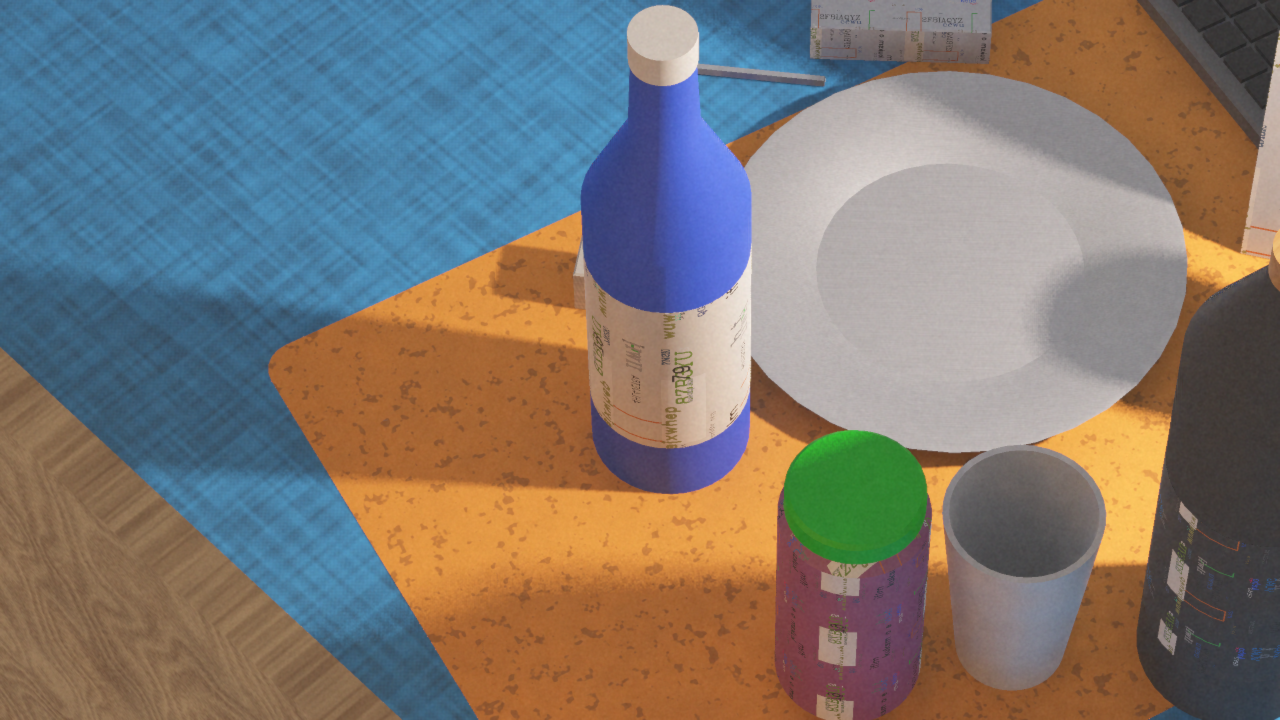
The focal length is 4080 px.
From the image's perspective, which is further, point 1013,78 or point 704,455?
point 1013,78

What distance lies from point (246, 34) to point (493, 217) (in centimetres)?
17.6

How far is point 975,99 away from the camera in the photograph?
6.750 ft

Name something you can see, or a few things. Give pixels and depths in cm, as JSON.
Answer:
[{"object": "bottle", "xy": [667, 276], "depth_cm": 179.7}, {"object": "jar", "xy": [851, 575], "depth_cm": 176.0}]

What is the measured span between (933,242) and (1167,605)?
0.276m

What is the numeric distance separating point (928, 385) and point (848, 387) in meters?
0.040

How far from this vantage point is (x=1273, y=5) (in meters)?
2.084

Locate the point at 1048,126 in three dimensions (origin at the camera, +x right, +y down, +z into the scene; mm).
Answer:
(205, -117, 2048)

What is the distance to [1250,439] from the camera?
1.678 metres

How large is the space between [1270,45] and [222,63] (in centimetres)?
53.5

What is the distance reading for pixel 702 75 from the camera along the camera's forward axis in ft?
6.848

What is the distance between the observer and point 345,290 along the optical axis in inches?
79.33

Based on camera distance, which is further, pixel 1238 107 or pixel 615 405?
pixel 1238 107

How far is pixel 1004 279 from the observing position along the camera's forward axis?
200.6 cm

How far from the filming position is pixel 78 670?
4.917ft

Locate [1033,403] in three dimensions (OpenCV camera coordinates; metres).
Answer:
(0.188, 0.021, 1.955)

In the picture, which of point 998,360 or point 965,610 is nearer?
point 965,610

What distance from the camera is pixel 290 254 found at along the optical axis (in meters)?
2.028
